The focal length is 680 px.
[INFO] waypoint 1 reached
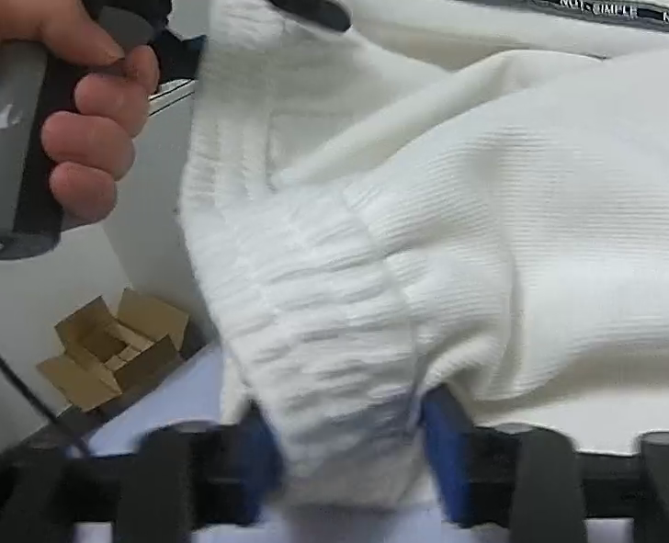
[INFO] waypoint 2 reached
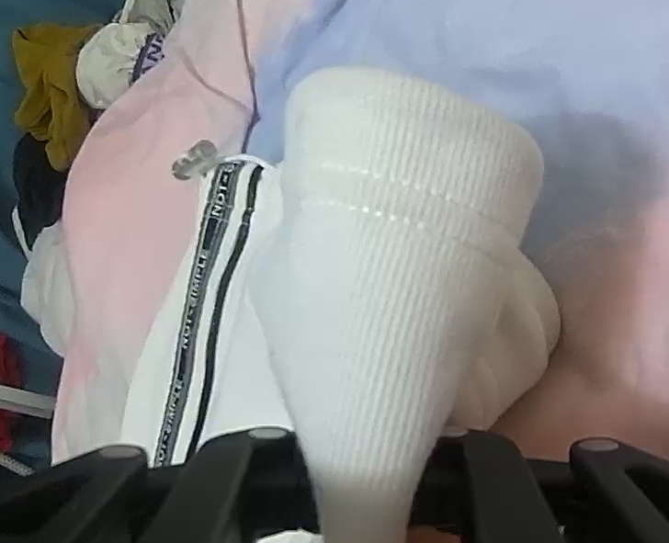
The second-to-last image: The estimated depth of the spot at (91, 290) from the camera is 143 centimetres.
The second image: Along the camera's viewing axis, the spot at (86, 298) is 50 centimetres out.
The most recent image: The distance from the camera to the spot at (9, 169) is 145 centimetres.
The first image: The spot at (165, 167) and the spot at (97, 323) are 53 centimetres apart.
